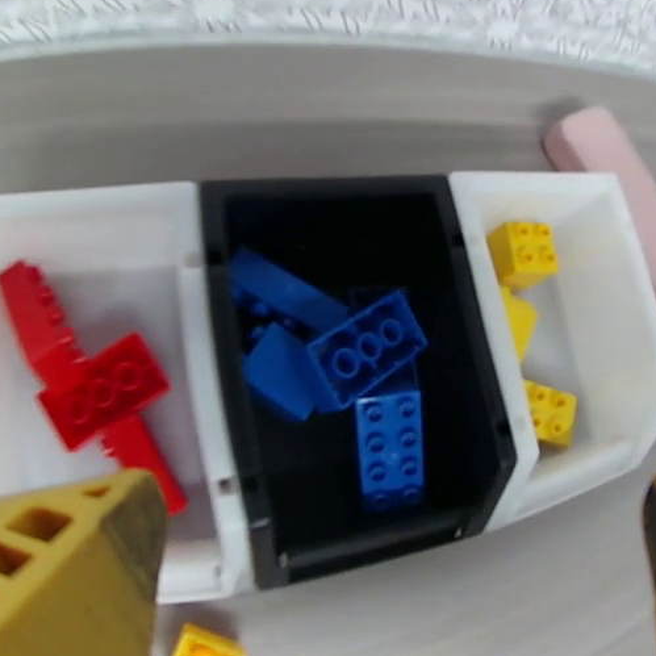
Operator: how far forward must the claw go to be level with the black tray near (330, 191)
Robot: 168 mm
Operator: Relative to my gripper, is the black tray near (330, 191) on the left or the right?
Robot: left
